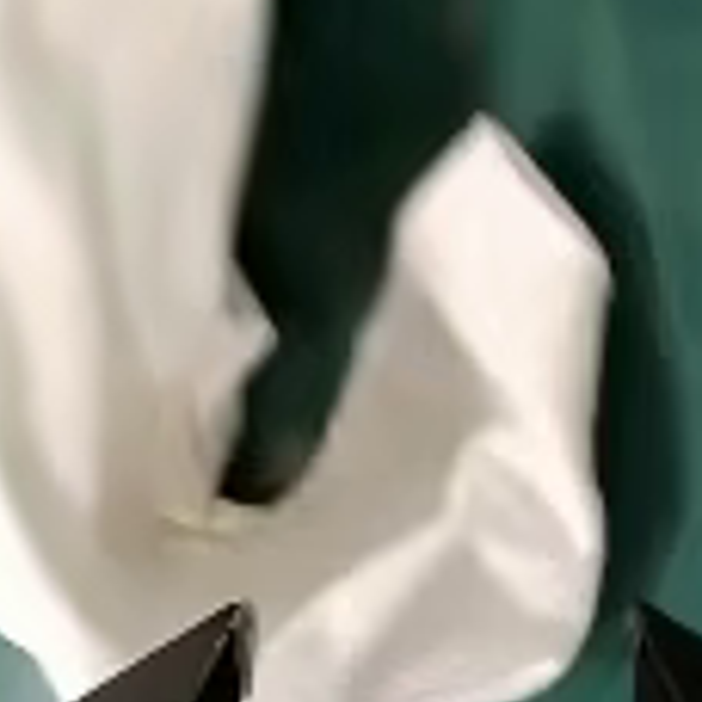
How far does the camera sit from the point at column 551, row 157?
It's 272 mm away.
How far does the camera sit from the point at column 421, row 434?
It's 286 mm away.
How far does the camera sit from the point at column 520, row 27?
It's 270 mm away.
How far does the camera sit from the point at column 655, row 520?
It's 273 mm away.
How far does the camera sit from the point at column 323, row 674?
It's 281 mm away.
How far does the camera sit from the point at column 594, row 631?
It's 290 mm away.
